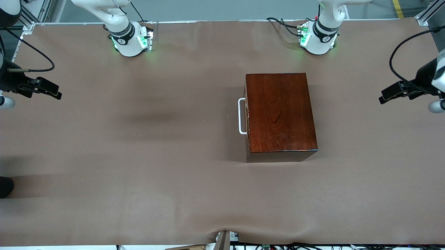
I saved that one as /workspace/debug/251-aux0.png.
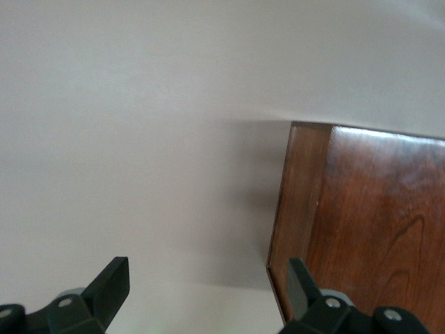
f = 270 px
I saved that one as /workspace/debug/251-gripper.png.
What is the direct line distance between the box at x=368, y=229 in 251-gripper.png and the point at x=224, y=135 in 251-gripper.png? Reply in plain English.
Roughly 32.6 centimeters in a straight line.

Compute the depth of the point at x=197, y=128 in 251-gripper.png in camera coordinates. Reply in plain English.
Maybe 57.7 centimeters.

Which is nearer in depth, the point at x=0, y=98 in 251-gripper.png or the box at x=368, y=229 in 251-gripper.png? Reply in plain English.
The box at x=368, y=229 in 251-gripper.png is closer to the camera.

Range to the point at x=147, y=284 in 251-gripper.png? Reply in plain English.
Looks like 64.5 centimeters.

